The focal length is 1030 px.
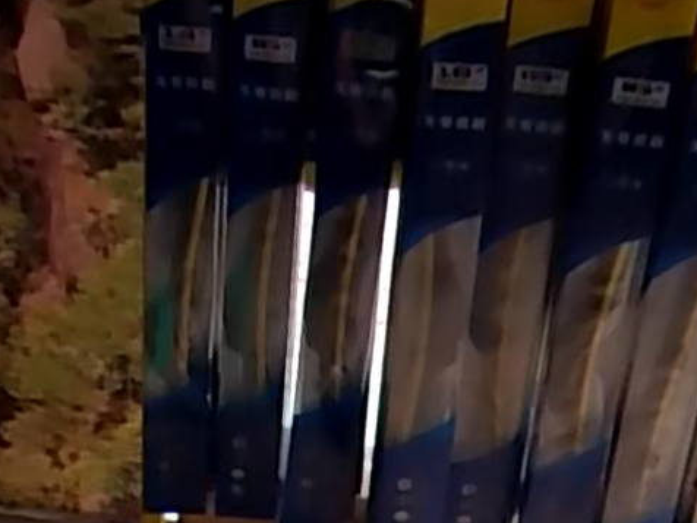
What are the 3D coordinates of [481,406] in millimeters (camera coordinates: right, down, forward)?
(111, 121, 863)

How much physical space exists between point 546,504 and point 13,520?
755 millimetres

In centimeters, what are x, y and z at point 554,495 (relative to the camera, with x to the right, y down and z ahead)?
(17.3, 19.7, 86.5)

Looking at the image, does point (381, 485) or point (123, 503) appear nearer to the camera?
point (381, 485)

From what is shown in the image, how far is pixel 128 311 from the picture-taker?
125.1cm

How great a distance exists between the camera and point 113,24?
3.570ft

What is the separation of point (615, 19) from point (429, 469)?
1.273ft

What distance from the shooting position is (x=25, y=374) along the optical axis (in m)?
1.270

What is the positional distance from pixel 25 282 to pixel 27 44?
0.287 meters

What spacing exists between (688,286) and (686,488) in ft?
0.616

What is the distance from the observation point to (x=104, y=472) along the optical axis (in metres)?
1.332

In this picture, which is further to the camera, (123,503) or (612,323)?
(123,503)

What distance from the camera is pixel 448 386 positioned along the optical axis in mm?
845

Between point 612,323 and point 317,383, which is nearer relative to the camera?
point 612,323

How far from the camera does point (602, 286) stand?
800 millimetres

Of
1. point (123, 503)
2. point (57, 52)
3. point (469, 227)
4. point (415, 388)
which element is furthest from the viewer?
point (123, 503)

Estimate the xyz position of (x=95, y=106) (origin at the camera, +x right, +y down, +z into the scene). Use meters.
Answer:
(-0.276, -0.170, 1.135)

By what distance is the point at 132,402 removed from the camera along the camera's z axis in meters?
1.288

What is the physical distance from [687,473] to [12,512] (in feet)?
2.882

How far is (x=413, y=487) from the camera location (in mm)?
866

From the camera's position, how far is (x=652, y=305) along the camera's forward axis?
2.645 ft

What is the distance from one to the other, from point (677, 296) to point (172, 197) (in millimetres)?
407

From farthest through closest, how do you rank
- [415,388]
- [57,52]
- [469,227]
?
[57,52], [415,388], [469,227]
